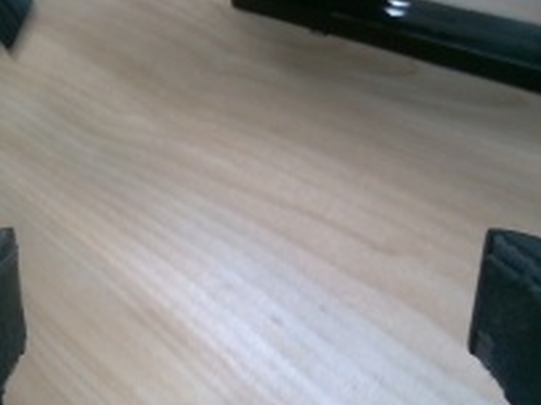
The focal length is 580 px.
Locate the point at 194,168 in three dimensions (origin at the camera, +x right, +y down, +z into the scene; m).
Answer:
(-0.036, -0.016, 0.268)

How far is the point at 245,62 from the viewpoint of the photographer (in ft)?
1.019

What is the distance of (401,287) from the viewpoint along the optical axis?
0.213m

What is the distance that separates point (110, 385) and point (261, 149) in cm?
12.4

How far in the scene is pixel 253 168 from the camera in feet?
0.858

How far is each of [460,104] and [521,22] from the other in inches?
1.88

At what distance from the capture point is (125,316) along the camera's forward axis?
0.728ft

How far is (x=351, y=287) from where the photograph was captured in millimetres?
216

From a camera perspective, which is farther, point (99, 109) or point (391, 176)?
point (99, 109)

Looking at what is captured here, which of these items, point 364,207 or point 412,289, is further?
point 364,207

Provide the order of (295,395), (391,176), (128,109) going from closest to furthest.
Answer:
(295,395)
(391,176)
(128,109)

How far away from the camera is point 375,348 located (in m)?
0.199

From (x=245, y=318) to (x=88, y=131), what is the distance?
0.146m

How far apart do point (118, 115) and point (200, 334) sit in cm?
14.3

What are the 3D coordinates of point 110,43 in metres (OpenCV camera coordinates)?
(-0.098, -0.097, 0.347)

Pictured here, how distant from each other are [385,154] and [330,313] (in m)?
0.079

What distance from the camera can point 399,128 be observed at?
263 millimetres

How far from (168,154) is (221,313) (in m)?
0.093

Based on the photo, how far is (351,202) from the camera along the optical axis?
0.241 meters

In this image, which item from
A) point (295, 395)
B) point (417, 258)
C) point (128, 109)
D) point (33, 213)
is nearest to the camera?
point (295, 395)

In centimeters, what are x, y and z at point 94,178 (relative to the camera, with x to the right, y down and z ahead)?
(-8.6, -1.2, 27.5)

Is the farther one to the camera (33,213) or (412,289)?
(33,213)

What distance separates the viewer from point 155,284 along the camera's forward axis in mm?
230
